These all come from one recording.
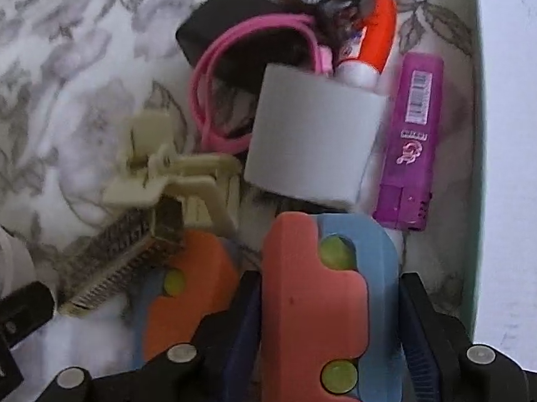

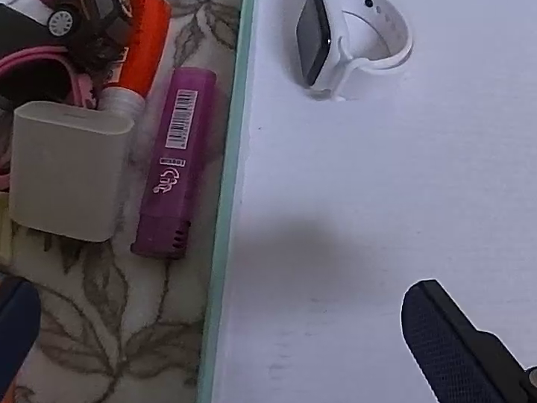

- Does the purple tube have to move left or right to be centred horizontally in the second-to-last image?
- Left.
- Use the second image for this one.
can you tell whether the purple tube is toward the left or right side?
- Left.
